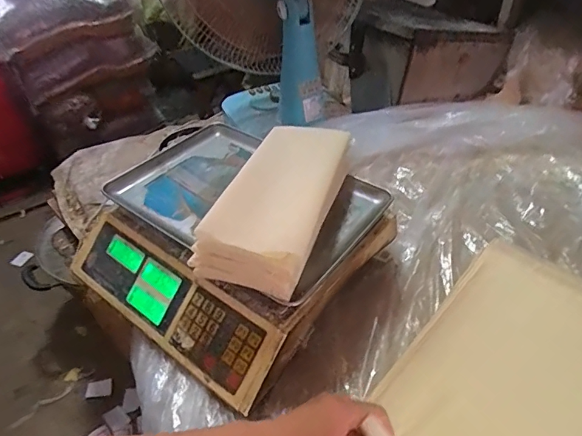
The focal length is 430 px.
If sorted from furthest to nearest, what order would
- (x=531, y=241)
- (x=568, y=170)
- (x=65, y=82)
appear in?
(x=65, y=82), (x=568, y=170), (x=531, y=241)

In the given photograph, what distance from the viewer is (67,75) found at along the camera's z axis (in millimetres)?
1530

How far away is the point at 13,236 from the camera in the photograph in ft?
4.521

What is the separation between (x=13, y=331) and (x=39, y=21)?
0.879m

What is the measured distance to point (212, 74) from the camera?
1.650 meters

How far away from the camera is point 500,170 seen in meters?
0.776

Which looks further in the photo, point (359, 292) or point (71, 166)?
point (71, 166)

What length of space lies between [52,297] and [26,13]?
780 mm

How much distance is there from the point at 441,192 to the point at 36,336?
104.2 centimetres

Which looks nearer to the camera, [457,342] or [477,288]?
[457,342]

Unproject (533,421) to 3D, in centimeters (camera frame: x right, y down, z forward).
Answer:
(25.0, 20.9, 44.8)

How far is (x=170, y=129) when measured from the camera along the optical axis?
3.061ft

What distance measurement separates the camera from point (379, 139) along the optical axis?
2.647 ft

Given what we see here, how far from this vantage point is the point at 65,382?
39.86 inches

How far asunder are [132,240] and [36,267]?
57.7 centimetres

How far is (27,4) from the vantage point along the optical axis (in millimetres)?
1172

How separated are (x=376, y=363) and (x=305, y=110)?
0.474 m

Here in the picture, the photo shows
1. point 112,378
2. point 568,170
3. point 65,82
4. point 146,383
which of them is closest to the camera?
point 146,383

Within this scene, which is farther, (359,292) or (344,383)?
(359,292)

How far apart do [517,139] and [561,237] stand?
237 millimetres

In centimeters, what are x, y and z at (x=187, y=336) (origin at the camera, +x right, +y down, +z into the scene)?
(-12.0, 13.6, 50.2)

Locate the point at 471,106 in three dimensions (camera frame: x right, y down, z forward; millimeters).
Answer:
(347, -215, 838)

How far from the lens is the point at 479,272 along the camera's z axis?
577 mm
